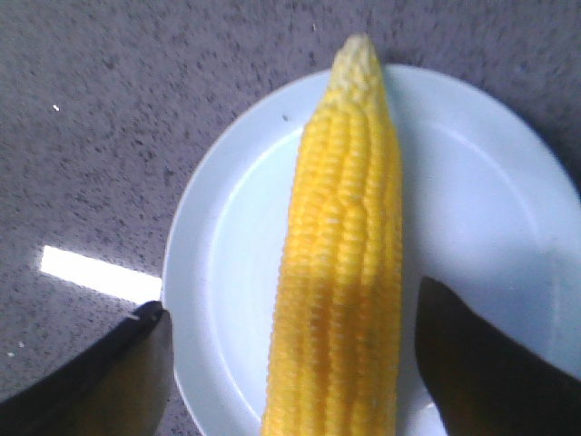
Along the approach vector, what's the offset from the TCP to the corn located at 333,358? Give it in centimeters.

2.6 cm

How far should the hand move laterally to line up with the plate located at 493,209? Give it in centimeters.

Right 7.4 cm

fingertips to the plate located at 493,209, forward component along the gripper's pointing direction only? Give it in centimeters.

6.1 cm

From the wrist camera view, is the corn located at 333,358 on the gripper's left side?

No

